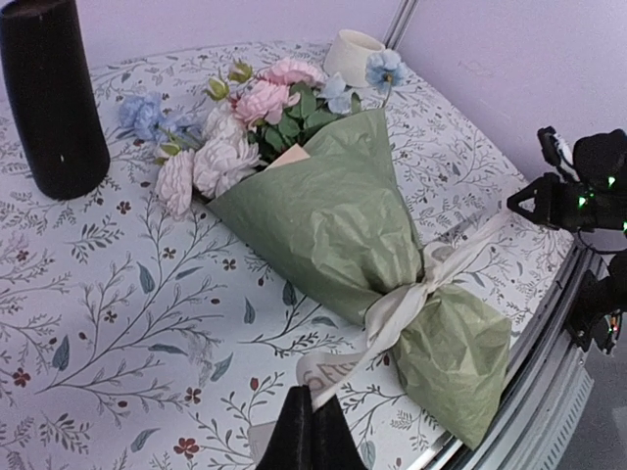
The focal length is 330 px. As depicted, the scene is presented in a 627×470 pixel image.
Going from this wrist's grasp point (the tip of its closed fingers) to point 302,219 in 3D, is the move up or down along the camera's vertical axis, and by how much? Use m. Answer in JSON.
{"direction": "up", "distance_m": 0.061}

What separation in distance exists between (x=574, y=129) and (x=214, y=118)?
2.306ft

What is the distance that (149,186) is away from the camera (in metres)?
0.35

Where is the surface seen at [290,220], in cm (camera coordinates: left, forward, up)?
(1.7, 28.1, 0.8)

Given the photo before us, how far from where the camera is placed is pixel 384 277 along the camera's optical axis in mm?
272

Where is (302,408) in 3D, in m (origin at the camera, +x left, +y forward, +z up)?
(0.002, 0.077, -0.046)

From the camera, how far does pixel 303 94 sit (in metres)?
0.35

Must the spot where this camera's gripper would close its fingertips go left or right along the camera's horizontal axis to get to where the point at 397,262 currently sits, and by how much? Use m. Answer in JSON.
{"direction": "right", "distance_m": 0.075}

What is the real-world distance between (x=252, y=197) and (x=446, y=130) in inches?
19.08

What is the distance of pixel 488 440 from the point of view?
281 millimetres

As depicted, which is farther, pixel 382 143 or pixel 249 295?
pixel 382 143

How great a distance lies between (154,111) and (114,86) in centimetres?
14.2

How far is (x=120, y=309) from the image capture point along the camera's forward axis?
26.6cm

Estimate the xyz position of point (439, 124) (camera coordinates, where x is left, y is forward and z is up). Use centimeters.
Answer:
(-25.9, 61.5, 21.2)

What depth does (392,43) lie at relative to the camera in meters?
0.81

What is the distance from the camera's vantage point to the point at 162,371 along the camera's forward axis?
0.817 ft

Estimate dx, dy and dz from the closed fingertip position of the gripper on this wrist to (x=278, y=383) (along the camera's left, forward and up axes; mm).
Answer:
(28, 180, -83)

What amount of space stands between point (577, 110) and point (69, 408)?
3.009ft

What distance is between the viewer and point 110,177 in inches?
13.38

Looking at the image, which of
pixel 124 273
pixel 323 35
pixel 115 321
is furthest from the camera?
pixel 323 35

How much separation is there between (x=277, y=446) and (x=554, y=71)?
0.80 metres

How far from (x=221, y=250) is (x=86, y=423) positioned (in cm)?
21.3

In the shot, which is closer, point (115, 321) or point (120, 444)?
point (120, 444)

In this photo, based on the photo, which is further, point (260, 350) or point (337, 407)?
point (260, 350)

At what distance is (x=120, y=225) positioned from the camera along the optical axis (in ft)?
1.02

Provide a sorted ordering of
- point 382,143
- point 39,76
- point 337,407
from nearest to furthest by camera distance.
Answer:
1. point 337,407
2. point 39,76
3. point 382,143

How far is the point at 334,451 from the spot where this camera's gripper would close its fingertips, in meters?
0.04
